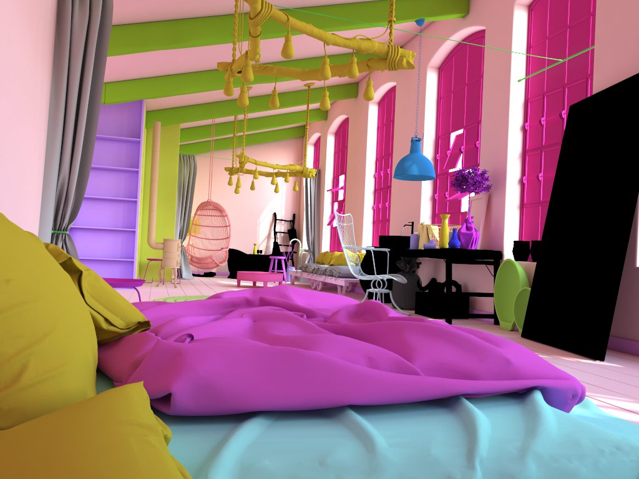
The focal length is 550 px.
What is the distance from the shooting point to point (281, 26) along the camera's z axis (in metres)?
6.37

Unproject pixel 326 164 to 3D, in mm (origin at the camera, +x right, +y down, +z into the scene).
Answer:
(167, -1894, 12844)

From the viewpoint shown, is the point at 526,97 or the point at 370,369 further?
the point at 526,97

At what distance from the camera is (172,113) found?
9944 mm

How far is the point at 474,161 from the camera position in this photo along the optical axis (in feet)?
23.5

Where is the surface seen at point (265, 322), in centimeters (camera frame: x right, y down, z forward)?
(-21, 30, 218)

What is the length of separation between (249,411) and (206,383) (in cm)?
14

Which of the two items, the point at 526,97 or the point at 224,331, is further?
the point at 526,97

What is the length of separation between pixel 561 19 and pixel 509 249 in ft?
8.05

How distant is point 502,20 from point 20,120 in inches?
208

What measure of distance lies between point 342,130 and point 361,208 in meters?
2.81

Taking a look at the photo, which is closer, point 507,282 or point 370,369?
point 370,369

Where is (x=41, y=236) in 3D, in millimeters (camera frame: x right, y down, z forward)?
(-1974, -65, 3930)

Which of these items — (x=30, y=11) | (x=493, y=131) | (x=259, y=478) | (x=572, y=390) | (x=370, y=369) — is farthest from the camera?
(x=493, y=131)

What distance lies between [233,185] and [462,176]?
30.0ft

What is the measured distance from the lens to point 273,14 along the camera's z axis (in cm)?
410

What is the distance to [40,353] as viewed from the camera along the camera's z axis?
4.06 feet

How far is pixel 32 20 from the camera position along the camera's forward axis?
3434 mm

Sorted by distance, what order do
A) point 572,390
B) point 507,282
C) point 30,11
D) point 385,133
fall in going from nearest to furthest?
point 572,390 < point 30,11 < point 507,282 < point 385,133

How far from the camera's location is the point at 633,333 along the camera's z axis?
14.5 feet

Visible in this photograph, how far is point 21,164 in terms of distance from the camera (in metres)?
3.34

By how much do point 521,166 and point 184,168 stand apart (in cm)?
808

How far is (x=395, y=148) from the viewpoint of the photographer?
9050mm
